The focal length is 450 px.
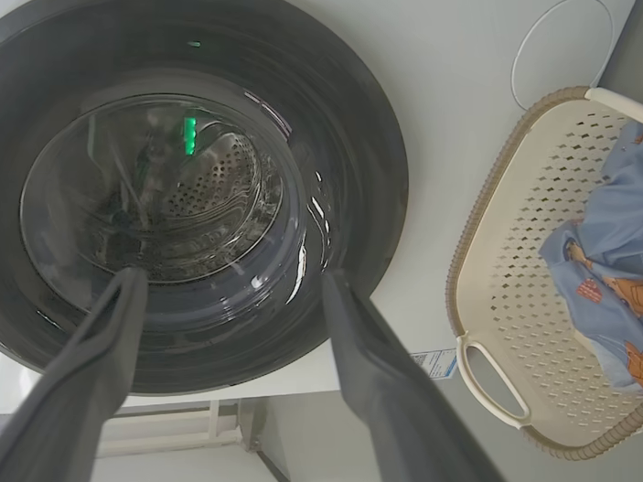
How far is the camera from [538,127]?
0.464m

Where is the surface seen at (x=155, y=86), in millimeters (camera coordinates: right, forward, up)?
(-141, 366, 133)

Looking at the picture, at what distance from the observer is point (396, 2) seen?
408mm

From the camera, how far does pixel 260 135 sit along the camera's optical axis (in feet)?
1.459

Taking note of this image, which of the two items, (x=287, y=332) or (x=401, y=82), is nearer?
(x=401, y=82)

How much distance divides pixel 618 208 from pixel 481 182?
0.530 ft

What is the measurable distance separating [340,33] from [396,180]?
0.149m

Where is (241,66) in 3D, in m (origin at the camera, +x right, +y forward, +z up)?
(-0.066, 0.367, 0.144)

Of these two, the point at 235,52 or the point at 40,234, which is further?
the point at 40,234

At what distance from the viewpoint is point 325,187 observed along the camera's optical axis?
468 mm

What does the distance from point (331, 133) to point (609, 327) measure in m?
0.295

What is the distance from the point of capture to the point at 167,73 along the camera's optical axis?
359mm

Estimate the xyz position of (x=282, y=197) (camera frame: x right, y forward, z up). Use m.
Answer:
(-0.046, 0.525, 0.051)

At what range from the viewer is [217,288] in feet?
1.893

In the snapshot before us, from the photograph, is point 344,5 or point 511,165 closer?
point 344,5

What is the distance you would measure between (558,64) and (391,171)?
0.198 metres

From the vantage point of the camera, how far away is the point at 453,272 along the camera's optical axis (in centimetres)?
56.4

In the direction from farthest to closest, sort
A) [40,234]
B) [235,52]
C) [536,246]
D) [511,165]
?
[536,246], [511,165], [40,234], [235,52]

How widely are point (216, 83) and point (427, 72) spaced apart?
20.3cm

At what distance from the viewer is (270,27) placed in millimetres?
348

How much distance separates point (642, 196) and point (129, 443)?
7.408ft

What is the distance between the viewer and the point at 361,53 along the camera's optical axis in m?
0.422

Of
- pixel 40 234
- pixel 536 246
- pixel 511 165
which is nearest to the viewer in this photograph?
pixel 40 234
